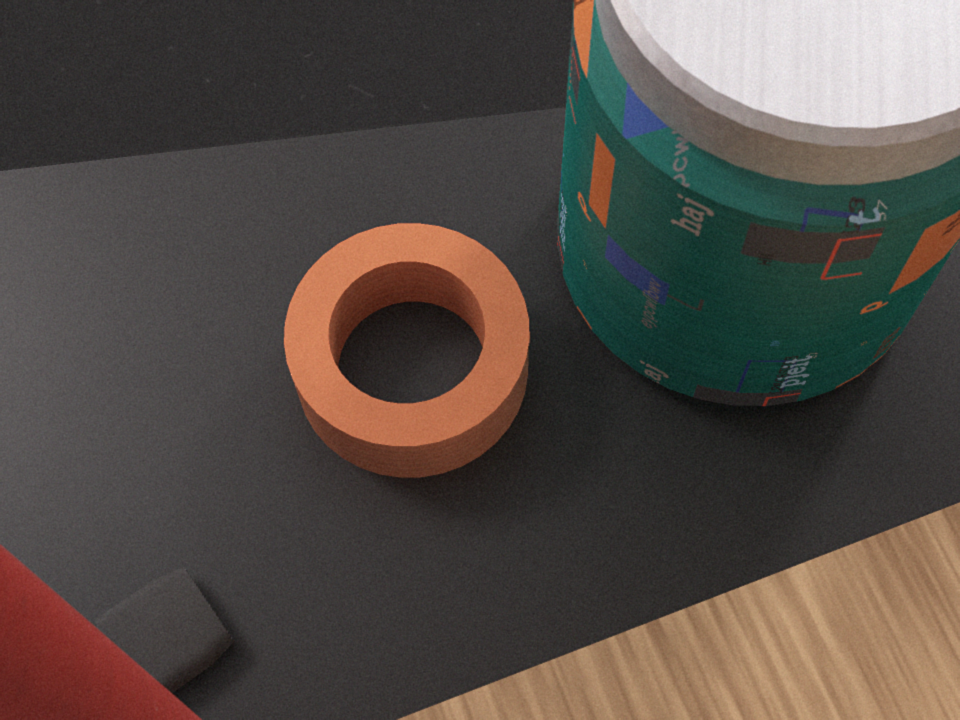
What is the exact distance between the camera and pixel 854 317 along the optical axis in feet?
0.853

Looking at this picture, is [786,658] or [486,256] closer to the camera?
[786,658]

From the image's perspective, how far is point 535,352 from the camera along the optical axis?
0.307 meters

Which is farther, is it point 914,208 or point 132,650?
point 132,650

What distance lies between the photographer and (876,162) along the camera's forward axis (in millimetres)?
213

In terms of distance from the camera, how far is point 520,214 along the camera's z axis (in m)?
0.321

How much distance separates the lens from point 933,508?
29.2 cm

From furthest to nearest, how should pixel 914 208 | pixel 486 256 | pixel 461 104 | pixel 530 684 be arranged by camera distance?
pixel 461 104 → pixel 486 256 → pixel 530 684 → pixel 914 208

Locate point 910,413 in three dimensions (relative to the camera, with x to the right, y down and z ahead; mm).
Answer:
(91, 11, 300)

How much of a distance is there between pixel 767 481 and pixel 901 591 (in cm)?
3.6

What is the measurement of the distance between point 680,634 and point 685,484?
0.036 metres

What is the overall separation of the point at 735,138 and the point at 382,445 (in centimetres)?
10.0

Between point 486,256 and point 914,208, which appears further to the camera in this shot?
point 486,256

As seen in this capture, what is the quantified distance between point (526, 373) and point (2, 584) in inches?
7.02

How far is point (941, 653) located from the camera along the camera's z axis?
0.268m

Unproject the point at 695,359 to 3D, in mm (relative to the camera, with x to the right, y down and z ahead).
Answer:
(43, 0, 280)

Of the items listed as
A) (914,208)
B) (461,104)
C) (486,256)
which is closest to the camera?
(914,208)

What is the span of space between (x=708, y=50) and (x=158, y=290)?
0.490 feet

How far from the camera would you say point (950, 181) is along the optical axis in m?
0.225

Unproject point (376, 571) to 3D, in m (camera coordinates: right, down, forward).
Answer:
(-0.021, 0.043, 0.288)

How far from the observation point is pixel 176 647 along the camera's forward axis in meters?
0.274

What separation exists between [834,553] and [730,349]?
0.045 metres

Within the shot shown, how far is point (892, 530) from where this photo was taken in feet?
0.910
